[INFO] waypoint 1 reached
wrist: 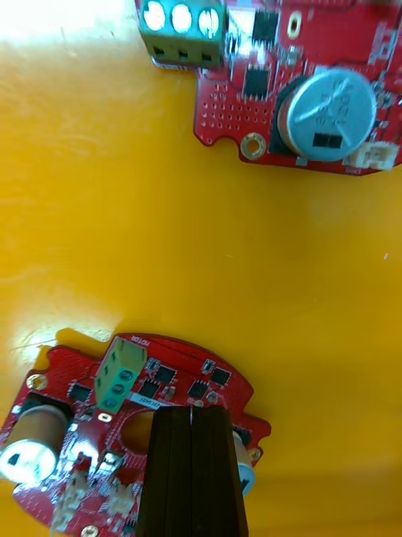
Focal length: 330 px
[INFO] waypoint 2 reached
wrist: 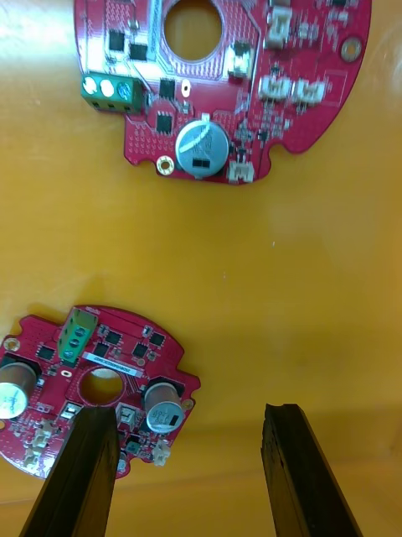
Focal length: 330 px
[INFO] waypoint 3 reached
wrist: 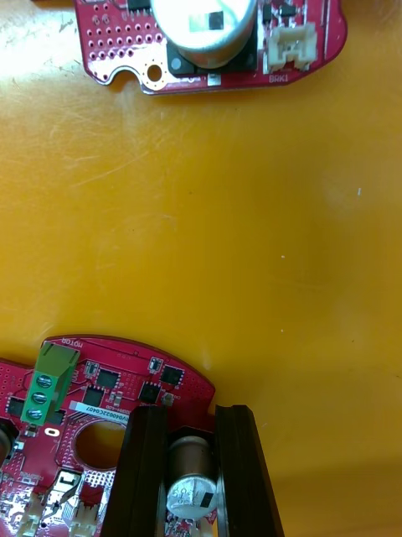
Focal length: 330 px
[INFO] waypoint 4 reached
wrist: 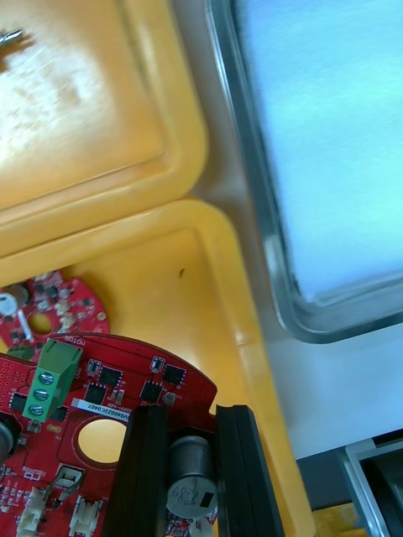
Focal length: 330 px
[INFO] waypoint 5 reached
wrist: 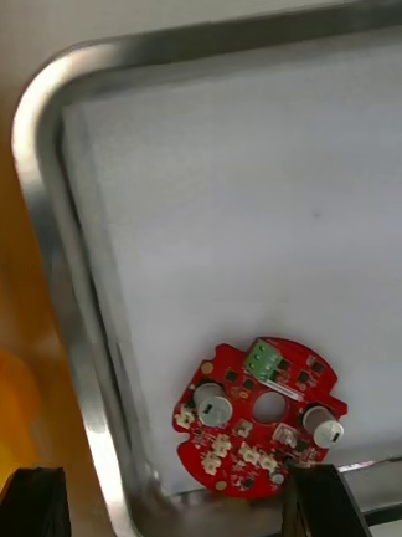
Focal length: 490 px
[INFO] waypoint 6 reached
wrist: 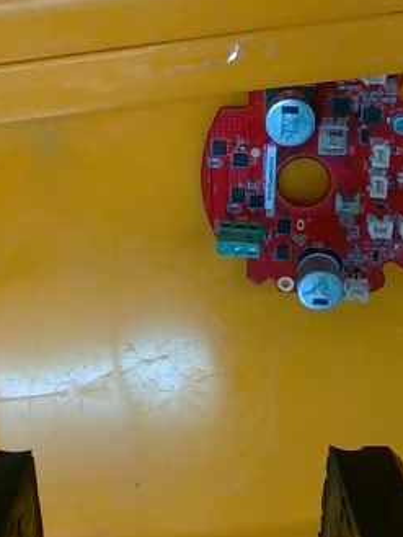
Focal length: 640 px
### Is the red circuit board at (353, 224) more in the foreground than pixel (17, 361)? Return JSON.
{"result": true}

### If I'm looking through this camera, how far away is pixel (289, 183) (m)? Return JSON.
{"result_m": 0.235}

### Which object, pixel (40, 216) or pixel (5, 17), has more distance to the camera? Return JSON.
{"result": "pixel (40, 216)"}

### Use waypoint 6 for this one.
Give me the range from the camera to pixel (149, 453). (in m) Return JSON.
{"result_m": 0.305}

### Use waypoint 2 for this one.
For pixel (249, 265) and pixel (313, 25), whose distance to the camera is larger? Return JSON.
{"result": "pixel (249, 265)"}

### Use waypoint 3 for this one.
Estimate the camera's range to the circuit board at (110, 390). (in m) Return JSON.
{"result_m": 0.100}

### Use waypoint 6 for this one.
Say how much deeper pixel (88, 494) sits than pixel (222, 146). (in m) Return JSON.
{"result_m": 0.089}

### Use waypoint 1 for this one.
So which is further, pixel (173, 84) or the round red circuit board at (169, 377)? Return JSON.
{"result": "round red circuit board at (169, 377)"}

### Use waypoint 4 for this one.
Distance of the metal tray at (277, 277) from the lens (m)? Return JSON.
{"result_m": 0.226}

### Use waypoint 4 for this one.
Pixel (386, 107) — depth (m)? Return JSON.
{"result_m": 0.215}

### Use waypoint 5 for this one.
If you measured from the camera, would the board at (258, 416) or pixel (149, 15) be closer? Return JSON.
{"result": "pixel (149, 15)"}

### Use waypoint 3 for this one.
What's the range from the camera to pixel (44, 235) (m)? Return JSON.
{"result_m": 0.087}

